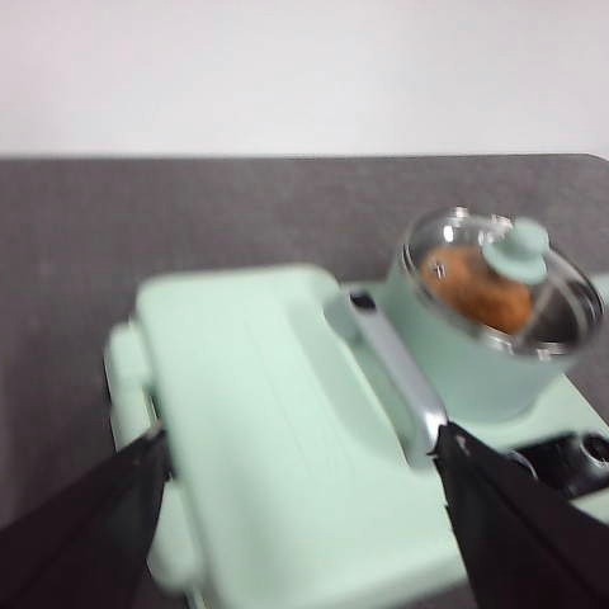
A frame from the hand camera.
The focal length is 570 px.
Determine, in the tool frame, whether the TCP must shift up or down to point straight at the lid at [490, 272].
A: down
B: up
A
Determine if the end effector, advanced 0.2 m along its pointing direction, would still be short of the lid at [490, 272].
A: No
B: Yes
B
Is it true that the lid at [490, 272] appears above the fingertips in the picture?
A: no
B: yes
B
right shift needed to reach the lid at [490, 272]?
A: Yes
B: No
A
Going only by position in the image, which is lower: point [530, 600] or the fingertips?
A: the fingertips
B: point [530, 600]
B
